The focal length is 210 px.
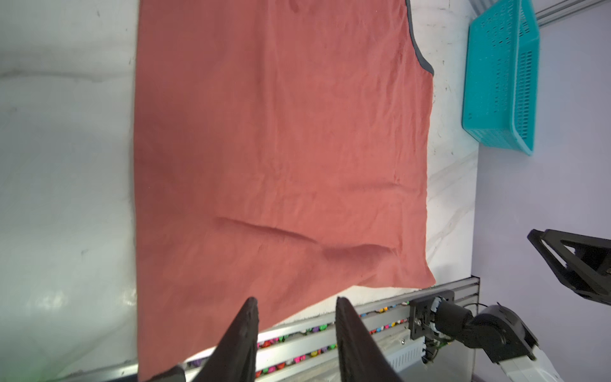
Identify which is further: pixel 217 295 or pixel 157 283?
pixel 217 295

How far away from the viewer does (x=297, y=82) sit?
0.252 meters

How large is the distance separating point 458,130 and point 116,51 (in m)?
0.653

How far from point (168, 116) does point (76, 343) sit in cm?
17.2

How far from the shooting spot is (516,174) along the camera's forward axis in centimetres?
62.3

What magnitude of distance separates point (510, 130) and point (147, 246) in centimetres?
68.7

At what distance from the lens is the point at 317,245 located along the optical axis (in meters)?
0.280

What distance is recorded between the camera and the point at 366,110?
0.326m

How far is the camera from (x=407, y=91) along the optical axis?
1.280 ft

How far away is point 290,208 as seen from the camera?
0.253 m

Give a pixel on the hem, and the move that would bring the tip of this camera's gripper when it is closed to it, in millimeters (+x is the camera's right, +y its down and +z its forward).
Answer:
(331,292), offset (42, 83, 204)

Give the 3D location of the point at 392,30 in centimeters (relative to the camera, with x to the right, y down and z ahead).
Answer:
(15.3, -24.6, 35.8)

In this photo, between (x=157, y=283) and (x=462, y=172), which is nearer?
(x=157, y=283)

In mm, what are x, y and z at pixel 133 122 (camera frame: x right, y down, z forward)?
(-131, -48, 168)

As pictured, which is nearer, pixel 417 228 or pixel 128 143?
pixel 128 143

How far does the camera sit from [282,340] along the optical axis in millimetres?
262

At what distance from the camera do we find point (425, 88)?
16.98 inches

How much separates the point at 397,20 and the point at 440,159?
283mm
